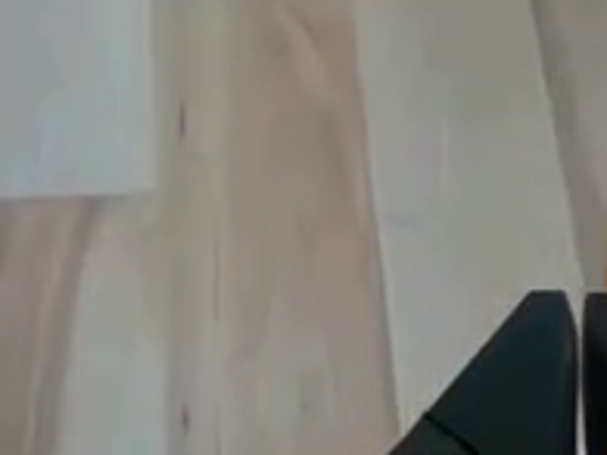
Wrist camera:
Operator: distance from the spot at pixel (x=294, y=10) to the spot at pixel (x=278, y=353), in m? No need to be exact. Tell me briefly.
Robot: Just about 0.08 m.
Operator: Along the viewing direction, how far away is the spot at pixel (x=353, y=378), in m? No need to be exact. Tell me briefly.
Robot: About 0.21 m.
Operator: I want to know how far the spot at pixel (x=353, y=378) is from the spot at pixel (x=210, y=163). (Unit: m) No need to be exact. Tell me briefly.
Robot: Straight line: 0.06 m.
Operator: How far does the camera sit from the spot at pixel (x=294, y=10), in m? No need to be exact. Tell me briefly.
Robot: 0.24 m or so.
Operator: Estimate the camera's range to the spot at pixel (x=418, y=366). (Unit: m) No need to be exact. Tell me briefly.
Robot: 0.21 m or so.
Operator: Between the spot at pixel (x=45, y=447) and the spot at pixel (x=110, y=310), what's the distance, in m? No need to be exact. Answer in a sentence.
Robot: My estimate is 0.03 m.
Operator: 0.1 m: is the spot at pixel (x=278, y=353) farther than that from the camera? Return a boolean.
Robot: True
Operator: How far off is the spot at pixel (x=110, y=310) from whoever took this picture, in m? No need to be exact. Tell me briefly.
Robot: Close to 0.21 m.
